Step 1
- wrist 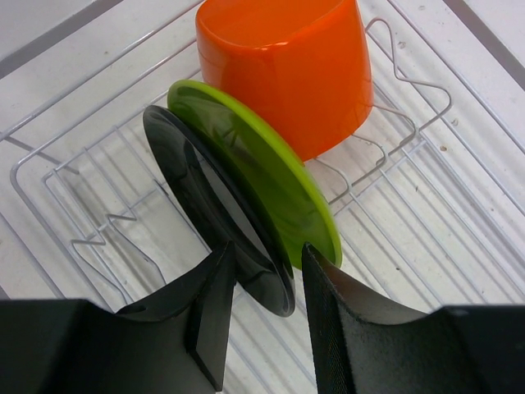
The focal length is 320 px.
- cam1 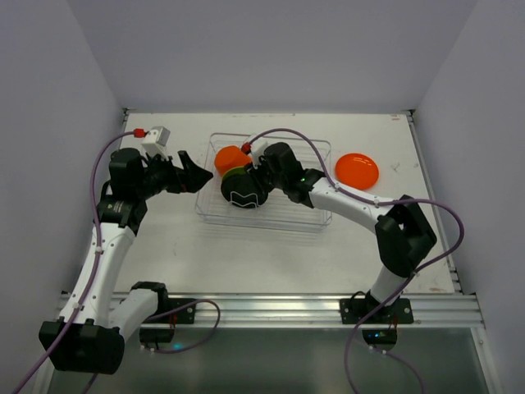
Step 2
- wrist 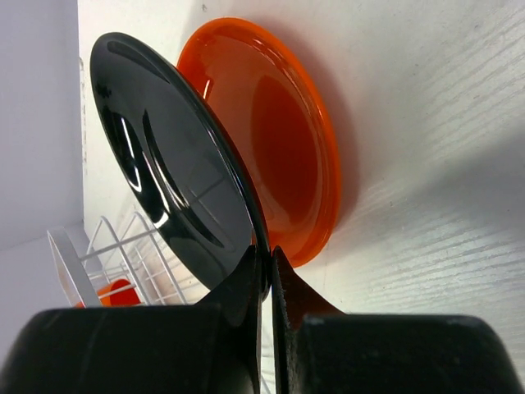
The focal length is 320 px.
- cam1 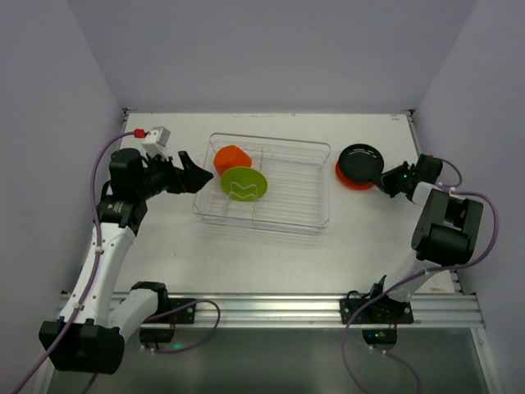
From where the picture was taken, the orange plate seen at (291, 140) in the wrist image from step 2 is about 173 millimetres away.
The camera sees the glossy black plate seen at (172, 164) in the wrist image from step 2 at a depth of 186 millimetres.
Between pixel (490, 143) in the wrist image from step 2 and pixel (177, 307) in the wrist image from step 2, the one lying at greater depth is pixel (490, 143) in the wrist image from step 2.
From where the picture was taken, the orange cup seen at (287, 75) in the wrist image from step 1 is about 165 millimetres away.
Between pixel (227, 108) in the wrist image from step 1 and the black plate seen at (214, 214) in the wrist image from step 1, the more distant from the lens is the black plate seen at (214, 214) in the wrist image from step 1.
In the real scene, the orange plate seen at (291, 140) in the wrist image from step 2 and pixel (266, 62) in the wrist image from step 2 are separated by 41 millimetres, point to point.
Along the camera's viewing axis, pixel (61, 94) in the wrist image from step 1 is 282 millimetres out.
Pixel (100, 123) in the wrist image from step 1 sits 281 millimetres from the camera.
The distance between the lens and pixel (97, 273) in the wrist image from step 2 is 911 millimetres.
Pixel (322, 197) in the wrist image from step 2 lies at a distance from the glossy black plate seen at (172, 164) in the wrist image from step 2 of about 88 millimetres.
